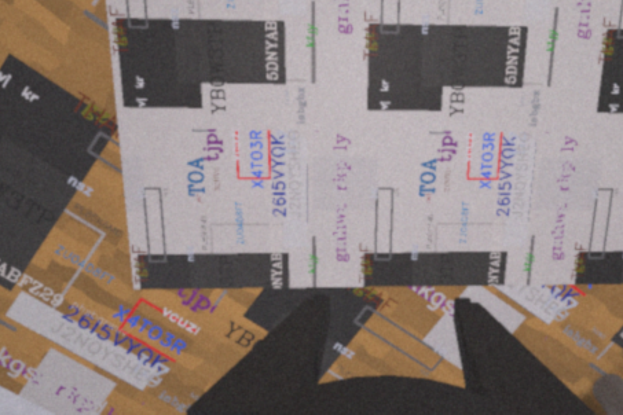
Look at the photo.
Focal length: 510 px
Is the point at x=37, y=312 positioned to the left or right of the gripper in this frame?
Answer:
left
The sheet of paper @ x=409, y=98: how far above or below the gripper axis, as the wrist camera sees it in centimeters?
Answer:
up: 3.9
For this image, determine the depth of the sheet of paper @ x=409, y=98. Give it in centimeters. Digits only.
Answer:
25.5
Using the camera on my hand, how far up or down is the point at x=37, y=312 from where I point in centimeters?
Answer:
down: 7.1
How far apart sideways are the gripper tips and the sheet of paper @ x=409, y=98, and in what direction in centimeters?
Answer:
right: 0.8
